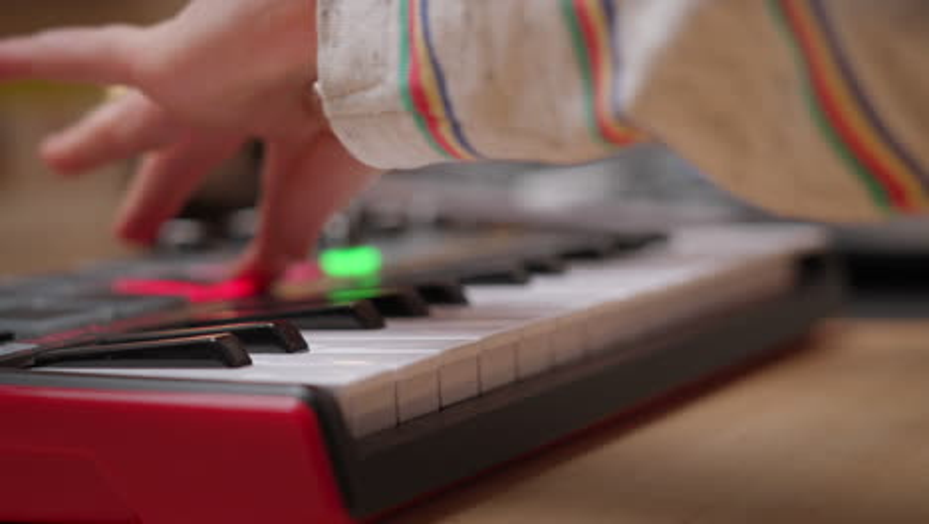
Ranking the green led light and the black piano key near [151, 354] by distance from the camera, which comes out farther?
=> My answer is the green led light.
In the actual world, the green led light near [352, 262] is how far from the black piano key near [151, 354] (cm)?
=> Roughly 23.1 cm in a straight line.
